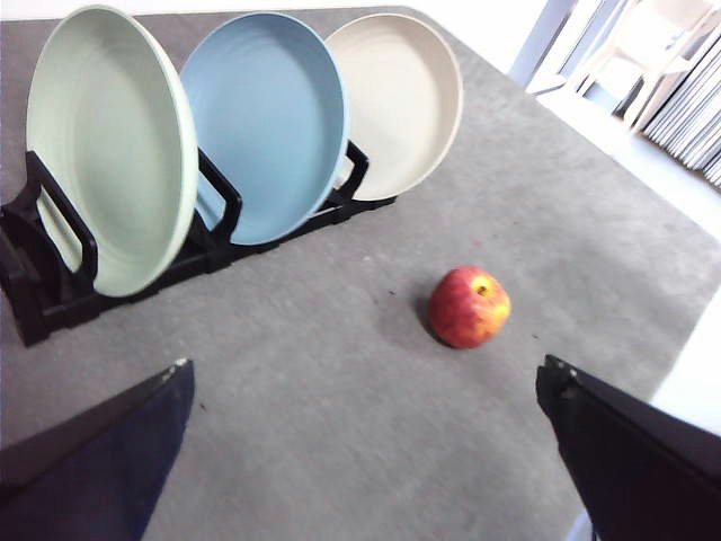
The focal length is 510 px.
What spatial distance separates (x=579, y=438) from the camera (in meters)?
0.11

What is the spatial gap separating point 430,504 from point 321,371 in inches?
5.25

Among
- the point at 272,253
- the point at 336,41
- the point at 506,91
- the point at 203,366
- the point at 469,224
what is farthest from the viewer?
the point at 506,91

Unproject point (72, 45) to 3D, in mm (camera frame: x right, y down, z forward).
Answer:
(-222, -169, 384)

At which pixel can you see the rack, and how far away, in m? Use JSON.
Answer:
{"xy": [45, 287], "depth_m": 0.382}

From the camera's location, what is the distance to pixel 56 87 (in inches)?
15.93

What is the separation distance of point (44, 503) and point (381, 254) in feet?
1.57

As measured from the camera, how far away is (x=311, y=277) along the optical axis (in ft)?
1.62

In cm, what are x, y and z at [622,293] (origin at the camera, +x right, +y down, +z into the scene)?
(31.8, 2.8, 64.6)

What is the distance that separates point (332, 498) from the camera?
1.208ft

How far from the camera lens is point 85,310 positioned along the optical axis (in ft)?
1.28

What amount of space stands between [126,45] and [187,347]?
0.23 m

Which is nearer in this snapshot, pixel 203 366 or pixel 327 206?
pixel 203 366

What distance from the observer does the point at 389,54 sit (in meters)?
0.56

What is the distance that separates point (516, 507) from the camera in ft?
1.35

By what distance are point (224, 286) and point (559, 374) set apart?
378 mm

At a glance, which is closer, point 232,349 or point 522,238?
point 232,349

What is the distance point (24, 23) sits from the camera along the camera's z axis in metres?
0.61
